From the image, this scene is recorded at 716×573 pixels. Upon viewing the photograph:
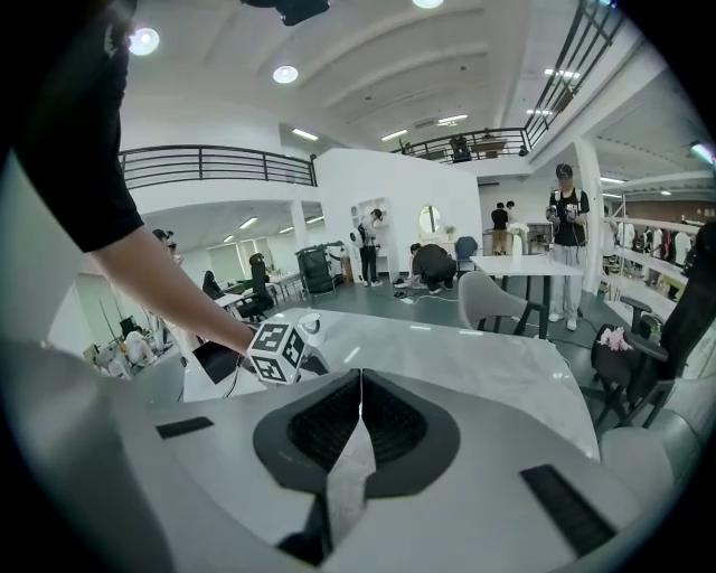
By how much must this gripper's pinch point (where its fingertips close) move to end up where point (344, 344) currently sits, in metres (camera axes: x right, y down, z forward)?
(-0.054, 0.135, 0.446)

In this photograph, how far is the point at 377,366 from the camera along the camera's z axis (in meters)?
0.424

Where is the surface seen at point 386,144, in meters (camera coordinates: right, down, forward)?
(1.143, -6.752, 6.476)

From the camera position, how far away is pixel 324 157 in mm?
4034

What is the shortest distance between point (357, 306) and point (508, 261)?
86.20 inches

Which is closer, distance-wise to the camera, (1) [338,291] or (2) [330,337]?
(2) [330,337]

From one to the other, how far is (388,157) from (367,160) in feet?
1.778

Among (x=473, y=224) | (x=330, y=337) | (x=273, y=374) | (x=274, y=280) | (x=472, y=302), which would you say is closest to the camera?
(x=273, y=374)

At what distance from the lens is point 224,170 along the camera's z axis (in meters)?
2.524

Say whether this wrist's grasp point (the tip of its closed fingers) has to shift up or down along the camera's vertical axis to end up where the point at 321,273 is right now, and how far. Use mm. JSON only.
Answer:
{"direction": "up", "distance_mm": 376}

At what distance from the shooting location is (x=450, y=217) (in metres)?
3.159

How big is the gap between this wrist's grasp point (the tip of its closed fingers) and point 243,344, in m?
0.255

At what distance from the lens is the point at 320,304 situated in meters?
3.173

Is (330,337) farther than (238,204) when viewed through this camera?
No

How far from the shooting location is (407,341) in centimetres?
50.2

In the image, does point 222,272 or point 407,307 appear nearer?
point 407,307

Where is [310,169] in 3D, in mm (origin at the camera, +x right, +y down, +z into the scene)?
(-1574, -3630, 4400)

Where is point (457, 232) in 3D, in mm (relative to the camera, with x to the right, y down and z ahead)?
(1999, -1190, 3191)

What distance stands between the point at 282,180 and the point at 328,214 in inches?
61.59

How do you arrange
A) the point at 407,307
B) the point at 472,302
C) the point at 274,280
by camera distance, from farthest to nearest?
the point at 274,280
the point at 407,307
the point at 472,302

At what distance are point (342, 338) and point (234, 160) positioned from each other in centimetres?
459.9

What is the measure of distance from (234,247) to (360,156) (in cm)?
627.7

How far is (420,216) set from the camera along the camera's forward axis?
3430 mm

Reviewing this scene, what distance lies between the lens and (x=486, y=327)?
1563mm

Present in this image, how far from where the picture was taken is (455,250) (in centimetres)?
313.4

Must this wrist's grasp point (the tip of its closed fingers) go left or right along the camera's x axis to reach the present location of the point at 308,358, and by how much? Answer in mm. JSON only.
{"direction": "left", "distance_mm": 105}

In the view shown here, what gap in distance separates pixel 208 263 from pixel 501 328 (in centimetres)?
873.4
